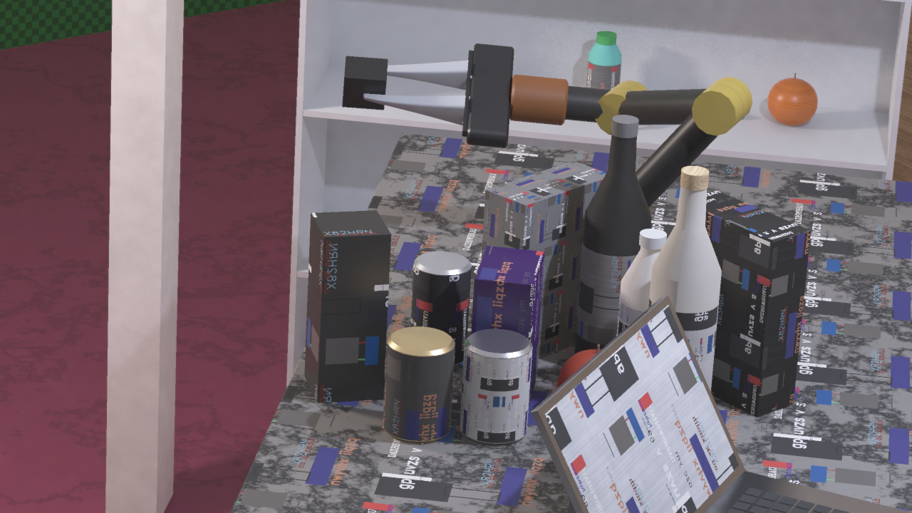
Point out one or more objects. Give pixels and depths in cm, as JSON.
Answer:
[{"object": "box", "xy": [757, 303], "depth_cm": 358.4}]

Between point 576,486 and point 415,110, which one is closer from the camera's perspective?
point 576,486

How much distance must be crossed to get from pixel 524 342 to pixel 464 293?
186 mm

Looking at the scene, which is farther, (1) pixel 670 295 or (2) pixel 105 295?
(2) pixel 105 295

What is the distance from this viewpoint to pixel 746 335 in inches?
142.05

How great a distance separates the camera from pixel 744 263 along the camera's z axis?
3.59 m

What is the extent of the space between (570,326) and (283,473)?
48.6 centimetres

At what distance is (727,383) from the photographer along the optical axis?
143.61 inches

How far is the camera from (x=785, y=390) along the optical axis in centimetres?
364.1

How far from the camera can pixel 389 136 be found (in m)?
4.99

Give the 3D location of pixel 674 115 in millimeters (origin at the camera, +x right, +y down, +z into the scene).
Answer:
(255, -165, 3776)

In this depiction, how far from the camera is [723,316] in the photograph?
11.908ft

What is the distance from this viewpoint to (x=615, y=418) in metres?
3.27

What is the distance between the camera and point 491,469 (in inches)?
136.34

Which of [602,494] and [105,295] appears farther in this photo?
[105,295]

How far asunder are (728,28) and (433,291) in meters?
1.32

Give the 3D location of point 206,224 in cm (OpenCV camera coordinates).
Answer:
(-49.5, -6.3, 639.8)

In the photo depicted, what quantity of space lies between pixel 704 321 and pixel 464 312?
0.31 m
